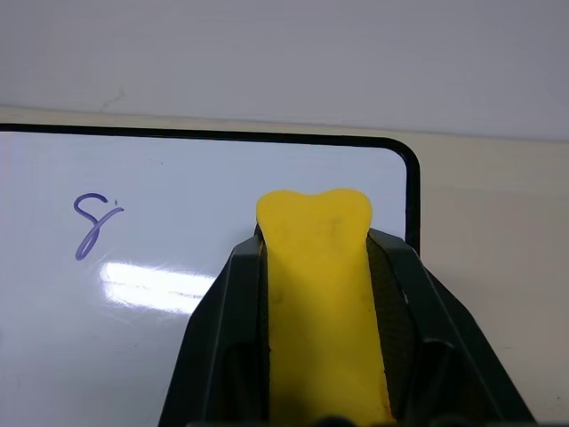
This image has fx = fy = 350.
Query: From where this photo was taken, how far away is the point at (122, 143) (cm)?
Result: 15.7 cm
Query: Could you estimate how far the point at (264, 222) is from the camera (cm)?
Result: 10.0 cm
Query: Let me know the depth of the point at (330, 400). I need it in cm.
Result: 8.1 cm
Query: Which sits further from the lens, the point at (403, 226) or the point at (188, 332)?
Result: The point at (403, 226)
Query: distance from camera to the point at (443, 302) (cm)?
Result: 6.8 cm
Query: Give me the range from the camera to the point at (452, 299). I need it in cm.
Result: 6.9 cm
